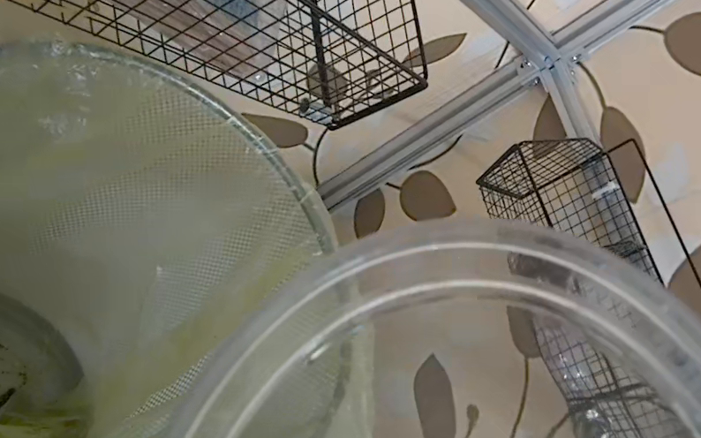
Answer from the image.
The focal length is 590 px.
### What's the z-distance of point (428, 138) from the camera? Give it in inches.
The camera is 32 in from point (428, 138).

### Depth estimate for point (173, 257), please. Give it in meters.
Roughly 0.48 m.

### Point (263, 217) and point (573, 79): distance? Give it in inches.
Somewhere around 18 in.

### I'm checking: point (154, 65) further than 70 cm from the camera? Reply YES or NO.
NO.

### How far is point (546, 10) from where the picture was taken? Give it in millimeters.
That's 647 mm.

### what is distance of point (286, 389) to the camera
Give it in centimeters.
Around 9 cm.

